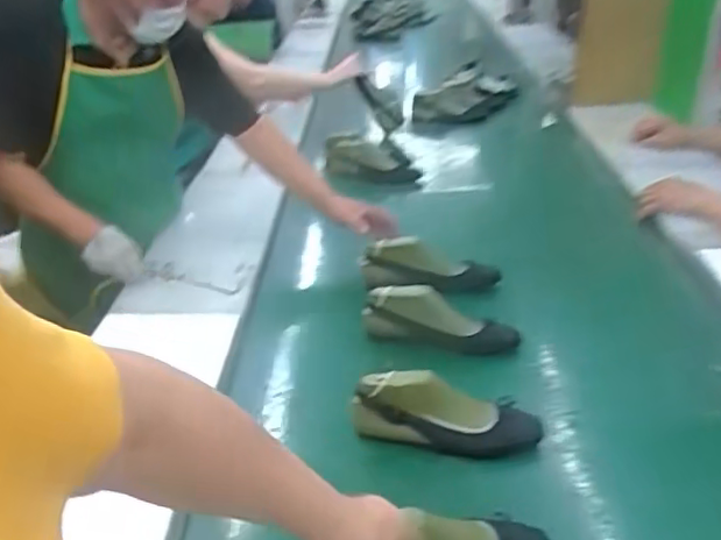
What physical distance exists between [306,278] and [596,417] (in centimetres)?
68.4

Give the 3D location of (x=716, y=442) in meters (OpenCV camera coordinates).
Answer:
(0.506, 0.248, 1.064)

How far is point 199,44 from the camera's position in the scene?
1.53 metres

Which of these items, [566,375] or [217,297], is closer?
[566,375]

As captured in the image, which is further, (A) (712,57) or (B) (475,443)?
(A) (712,57)

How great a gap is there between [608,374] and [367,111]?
1.52 metres

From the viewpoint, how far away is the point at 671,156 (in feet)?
6.39

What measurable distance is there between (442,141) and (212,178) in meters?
0.99

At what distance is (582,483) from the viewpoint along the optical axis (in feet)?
3.12

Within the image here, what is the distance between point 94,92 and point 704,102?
1872mm

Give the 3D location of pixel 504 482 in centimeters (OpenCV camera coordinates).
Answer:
(18.9, 28.1, 95.2)

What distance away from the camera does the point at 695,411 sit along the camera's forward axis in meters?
1.12

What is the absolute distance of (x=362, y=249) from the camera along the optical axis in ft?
4.58

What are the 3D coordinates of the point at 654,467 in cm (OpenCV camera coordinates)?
(40.0, 27.2, 101.1)

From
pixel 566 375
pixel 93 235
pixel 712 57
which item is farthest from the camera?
pixel 712 57

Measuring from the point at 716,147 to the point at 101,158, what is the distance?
1.55 metres

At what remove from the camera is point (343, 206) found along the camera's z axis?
1.52 metres

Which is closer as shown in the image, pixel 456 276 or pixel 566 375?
pixel 566 375

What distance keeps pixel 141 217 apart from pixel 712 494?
3.641ft

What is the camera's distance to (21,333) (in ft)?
0.96

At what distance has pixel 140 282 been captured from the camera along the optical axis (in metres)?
1.33

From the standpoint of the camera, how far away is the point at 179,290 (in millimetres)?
1346

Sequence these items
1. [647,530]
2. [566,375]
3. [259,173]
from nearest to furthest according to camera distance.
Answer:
[647,530] → [566,375] → [259,173]
